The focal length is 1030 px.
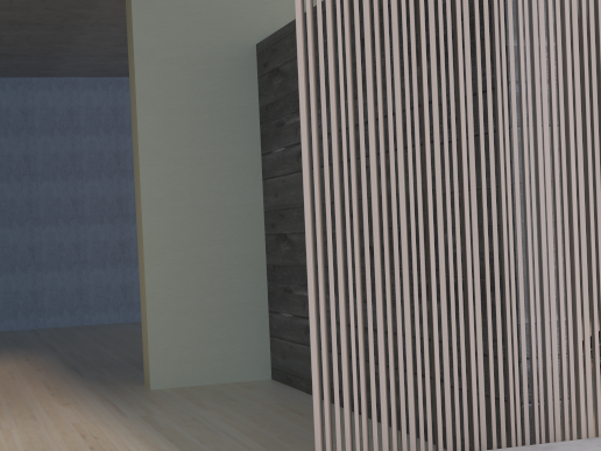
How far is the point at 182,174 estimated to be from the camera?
645cm

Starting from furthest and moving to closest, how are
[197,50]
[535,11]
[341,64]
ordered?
[197,50]
[535,11]
[341,64]

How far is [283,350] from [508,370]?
3.28m

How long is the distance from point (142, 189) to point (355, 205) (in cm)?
354

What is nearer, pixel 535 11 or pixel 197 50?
pixel 535 11

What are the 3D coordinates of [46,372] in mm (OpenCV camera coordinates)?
(-1856, 1070, 7420)

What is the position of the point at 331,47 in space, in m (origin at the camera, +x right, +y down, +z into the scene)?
(0.09, -0.51, 3.00)

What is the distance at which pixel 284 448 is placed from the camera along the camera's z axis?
177 inches

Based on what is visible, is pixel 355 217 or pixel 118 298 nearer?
pixel 355 217

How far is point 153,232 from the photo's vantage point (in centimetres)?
638

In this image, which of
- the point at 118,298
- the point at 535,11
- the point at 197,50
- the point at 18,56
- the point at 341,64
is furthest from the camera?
the point at 118,298

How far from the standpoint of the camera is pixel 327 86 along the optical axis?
5.47m

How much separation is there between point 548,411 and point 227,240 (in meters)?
3.57

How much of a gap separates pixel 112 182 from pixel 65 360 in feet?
12.4

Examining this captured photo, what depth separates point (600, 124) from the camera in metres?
3.33

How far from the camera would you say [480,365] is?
314 centimetres

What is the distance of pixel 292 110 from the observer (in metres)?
6.01

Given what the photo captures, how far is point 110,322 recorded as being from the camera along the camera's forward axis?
11509 millimetres

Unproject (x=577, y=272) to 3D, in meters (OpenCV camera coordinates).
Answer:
(0.86, 0.15, 3.25)

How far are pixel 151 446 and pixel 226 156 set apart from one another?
2418mm

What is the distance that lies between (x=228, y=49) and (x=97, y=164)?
5272 mm

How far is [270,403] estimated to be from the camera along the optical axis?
5.67 m

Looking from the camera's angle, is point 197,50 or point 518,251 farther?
point 197,50
